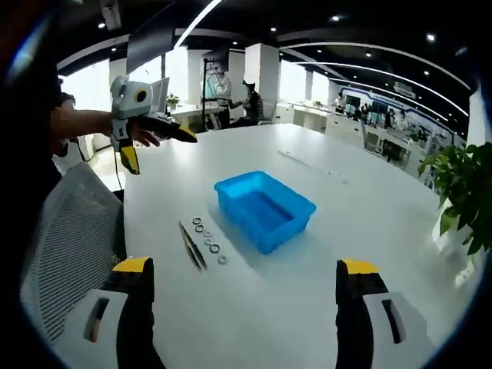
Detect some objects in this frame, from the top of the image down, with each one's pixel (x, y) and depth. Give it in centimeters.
- green potted plant: [173, 101], 262.3 cm
- gray mesh chair: [268, 118], 236.5 cm
- gray mesh chair: [371, 143], 233.9 cm
- white power strip: [338, 176], 48.7 cm
- blue plastic bin: [268, 212], 32.8 cm
- metal ring: [214, 248], 25.0 cm
- metal tweezers: [194, 252], 23.9 cm

